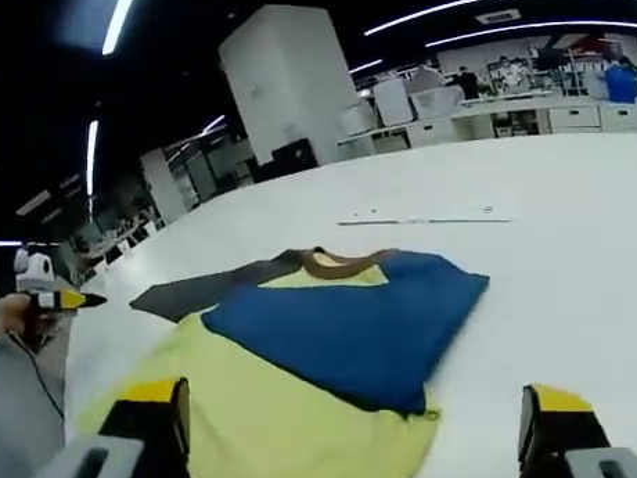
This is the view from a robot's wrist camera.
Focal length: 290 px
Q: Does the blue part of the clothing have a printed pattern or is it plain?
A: It looks plain, with no visible print.
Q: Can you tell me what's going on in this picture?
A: A multicoloured garment lies partly folded on a big white table, with black-and-yellow gripper tips in the foreground and a cluttered workspace behind.
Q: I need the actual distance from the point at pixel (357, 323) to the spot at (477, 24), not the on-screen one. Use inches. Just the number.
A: 256.4
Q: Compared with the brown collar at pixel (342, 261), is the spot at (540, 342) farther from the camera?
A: No.
